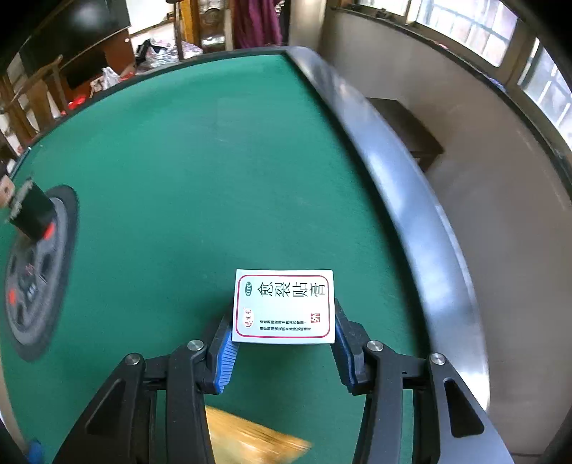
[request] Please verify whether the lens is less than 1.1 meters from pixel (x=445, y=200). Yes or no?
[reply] yes
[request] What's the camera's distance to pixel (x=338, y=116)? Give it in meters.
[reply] It's 0.204 meters away.
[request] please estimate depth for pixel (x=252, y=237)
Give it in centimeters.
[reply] About 15.0 centimeters from the camera.
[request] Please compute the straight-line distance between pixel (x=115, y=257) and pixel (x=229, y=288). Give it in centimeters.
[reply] Straight line: 10.1 centimeters.
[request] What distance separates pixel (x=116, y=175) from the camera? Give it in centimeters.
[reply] Its depth is about 17.4 centimeters.
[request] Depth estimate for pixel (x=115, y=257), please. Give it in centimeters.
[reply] Depth: 13.8 centimeters.
